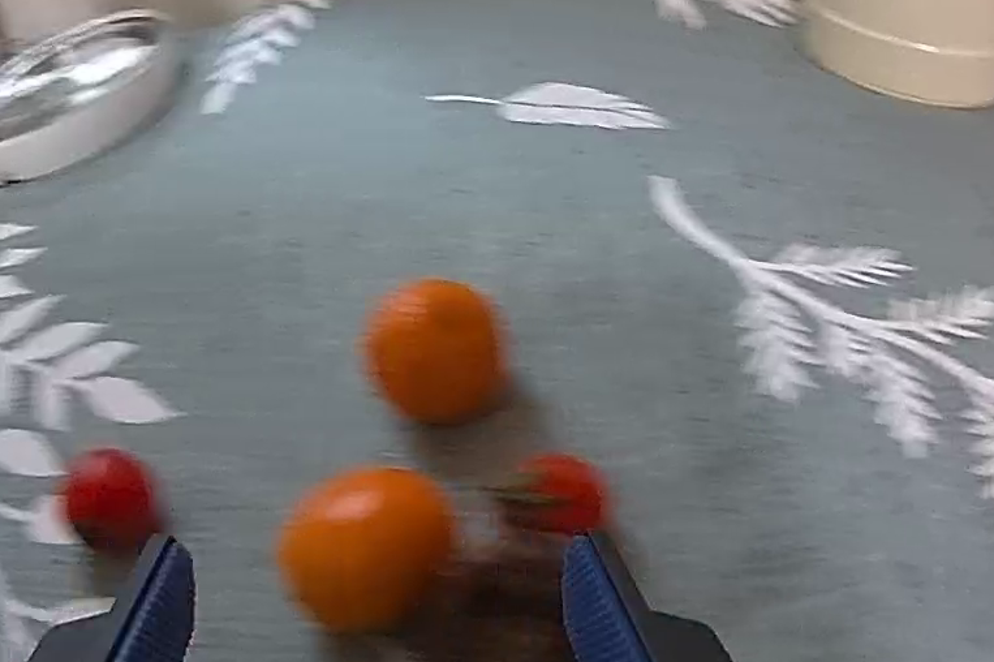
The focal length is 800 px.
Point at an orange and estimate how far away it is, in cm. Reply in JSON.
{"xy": [368, 538], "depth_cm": 17.3}
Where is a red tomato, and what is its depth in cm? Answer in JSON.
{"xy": [107, 497], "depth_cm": 20.9}
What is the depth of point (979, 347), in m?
0.196
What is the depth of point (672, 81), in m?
0.342
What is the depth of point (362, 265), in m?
0.290
